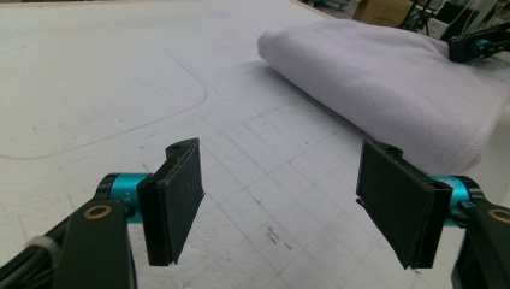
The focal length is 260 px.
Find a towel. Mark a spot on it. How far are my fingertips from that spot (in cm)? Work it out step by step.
Where the fingertips would meet: pixel (277, 161), depth ≈ 11.4 cm
Towel: pixel (390, 78), depth ≈ 21.2 cm
Ahead = object depth - fingertip depth = 21.2 - 11.4 = 9.8 cm
Right of the fingertips ≈ 10.1 cm
Down from the fingertips ≈ -6.1 cm
Straight-line distance = √(ahead² + right² + down²) = √(9.8² + 10.1² + (-6.1)²) = 15.3 cm
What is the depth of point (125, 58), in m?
0.237
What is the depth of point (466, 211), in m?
0.068
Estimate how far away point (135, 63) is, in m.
0.235
